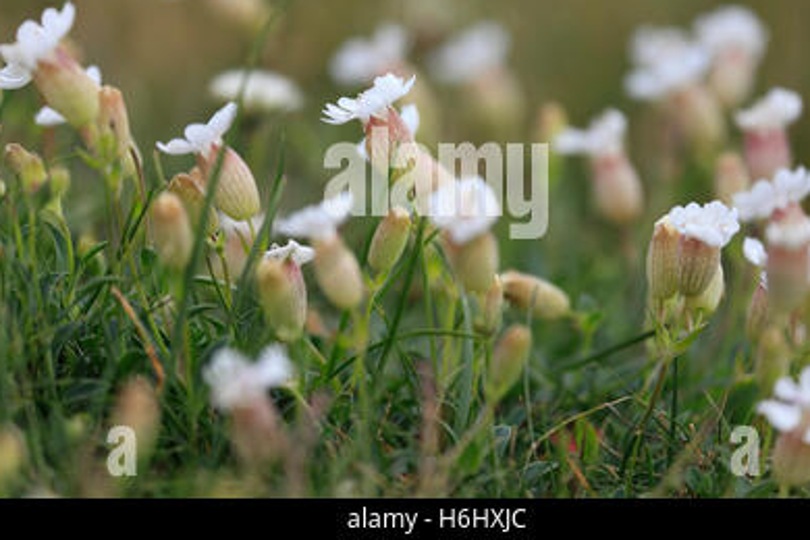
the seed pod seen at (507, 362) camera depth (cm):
34
